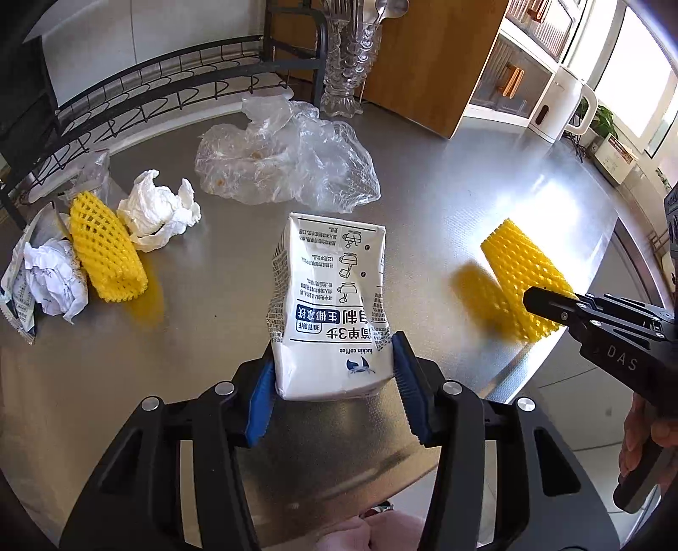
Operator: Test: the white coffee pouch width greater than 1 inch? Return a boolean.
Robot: true
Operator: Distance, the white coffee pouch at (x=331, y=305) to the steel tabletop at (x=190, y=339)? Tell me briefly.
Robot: roughly 3.4 inches
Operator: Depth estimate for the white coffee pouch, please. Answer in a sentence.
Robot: It's about 4.4 inches away.
